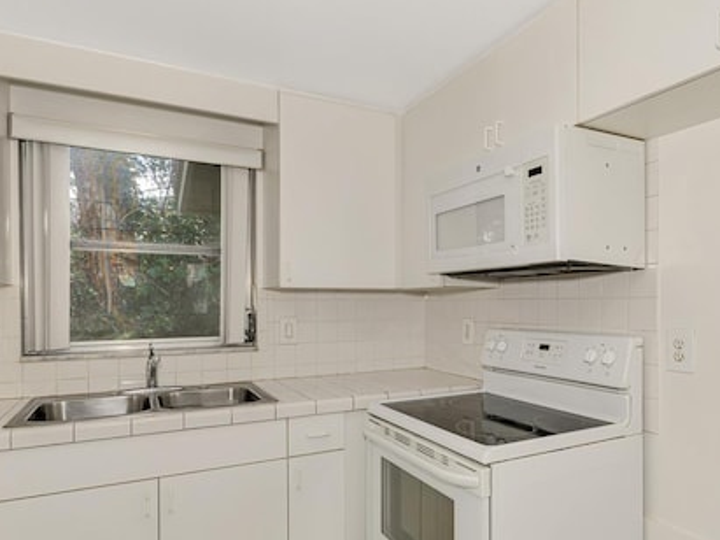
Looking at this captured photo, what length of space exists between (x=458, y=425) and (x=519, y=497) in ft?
1.05

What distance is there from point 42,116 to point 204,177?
642mm

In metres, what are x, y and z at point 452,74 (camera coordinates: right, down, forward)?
(0.39, -0.80, 2.13)

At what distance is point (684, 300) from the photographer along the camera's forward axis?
1501 mm

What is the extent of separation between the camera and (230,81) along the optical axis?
2245 mm

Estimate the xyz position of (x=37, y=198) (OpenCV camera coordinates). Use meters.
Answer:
(-1.30, -0.28, 2.24)

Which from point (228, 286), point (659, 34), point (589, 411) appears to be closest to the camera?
point (659, 34)

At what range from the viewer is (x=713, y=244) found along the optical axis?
1.43m

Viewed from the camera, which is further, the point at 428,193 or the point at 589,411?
the point at 428,193

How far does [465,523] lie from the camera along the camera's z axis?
4.38ft

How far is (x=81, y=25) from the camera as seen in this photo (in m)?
1.87

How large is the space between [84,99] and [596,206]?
1.98 metres

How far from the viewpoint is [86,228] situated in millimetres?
2324

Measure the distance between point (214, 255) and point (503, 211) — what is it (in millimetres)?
1462

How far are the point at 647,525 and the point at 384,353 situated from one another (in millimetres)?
1476

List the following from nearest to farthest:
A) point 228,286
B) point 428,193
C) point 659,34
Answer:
point 659,34
point 428,193
point 228,286

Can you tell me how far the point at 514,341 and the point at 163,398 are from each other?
1475mm

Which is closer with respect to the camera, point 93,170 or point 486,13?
point 486,13

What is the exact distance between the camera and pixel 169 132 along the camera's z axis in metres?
2.32

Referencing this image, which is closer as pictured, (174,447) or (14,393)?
(174,447)

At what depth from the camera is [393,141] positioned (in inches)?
99.0

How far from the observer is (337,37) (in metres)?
1.87

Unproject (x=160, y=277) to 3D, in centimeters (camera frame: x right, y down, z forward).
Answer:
(-89, 4, 243)
